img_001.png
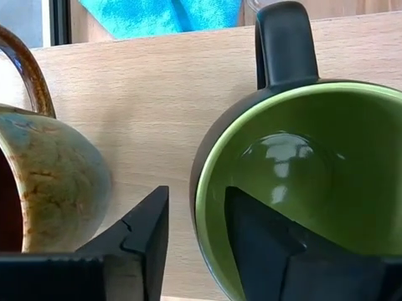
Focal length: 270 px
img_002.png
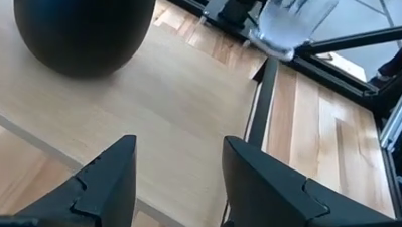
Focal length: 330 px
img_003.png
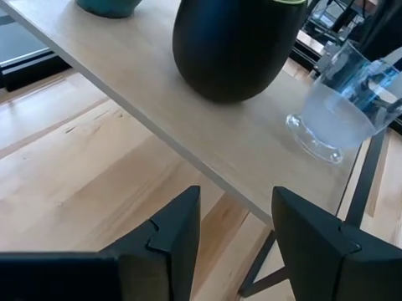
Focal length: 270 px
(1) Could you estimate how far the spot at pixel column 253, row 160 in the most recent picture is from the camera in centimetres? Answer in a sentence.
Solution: Its depth is about 23.4 centimetres.
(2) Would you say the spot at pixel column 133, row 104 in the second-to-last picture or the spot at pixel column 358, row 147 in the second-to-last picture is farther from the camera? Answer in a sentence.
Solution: It would be the spot at pixel column 358, row 147 in the second-to-last picture.
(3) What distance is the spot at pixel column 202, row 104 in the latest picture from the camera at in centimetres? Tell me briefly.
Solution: Roughly 25.8 centimetres.
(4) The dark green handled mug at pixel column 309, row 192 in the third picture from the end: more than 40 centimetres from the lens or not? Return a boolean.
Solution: false
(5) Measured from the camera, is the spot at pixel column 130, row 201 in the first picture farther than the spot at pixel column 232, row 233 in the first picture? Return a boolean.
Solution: true
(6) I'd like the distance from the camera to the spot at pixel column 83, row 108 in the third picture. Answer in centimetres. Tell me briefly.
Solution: Roughly 40.3 centimetres.
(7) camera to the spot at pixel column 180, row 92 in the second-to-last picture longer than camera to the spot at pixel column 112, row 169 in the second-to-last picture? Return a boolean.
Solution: true
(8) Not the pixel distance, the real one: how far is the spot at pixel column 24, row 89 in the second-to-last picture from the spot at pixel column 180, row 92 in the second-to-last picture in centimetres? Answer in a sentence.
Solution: It comes to 13.4 centimetres.
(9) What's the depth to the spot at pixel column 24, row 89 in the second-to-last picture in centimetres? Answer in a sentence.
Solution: It's roughly 22.7 centimetres from the lens.
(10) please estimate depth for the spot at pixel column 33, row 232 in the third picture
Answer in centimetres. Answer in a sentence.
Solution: I'd estimate 28.9 centimetres.
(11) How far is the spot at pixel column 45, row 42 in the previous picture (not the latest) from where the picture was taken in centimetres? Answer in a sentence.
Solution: That's 21.9 centimetres.
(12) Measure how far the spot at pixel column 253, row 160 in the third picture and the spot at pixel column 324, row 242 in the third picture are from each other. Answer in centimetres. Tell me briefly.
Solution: About 17.2 centimetres, straight-line.
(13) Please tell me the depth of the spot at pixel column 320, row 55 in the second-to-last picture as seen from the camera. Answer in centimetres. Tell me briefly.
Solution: Roughly 82.0 centimetres.
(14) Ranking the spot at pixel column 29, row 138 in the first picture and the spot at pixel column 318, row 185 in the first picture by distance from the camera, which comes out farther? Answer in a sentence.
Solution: The spot at pixel column 318, row 185 in the first picture is more distant.
